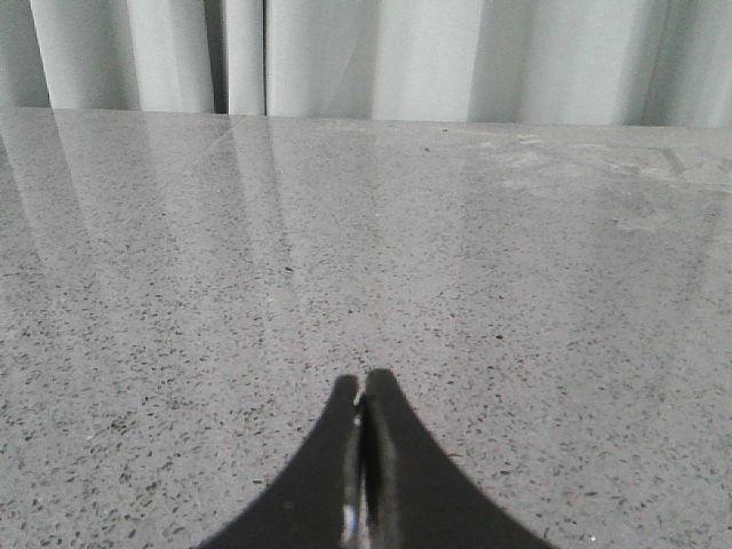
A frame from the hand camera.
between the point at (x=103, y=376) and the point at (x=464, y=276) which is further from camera The point at (x=464, y=276)
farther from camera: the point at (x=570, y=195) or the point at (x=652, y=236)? The point at (x=570, y=195)
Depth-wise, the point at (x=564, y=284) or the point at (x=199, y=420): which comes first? The point at (x=199, y=420)
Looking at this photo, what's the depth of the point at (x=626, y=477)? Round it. 20 cm
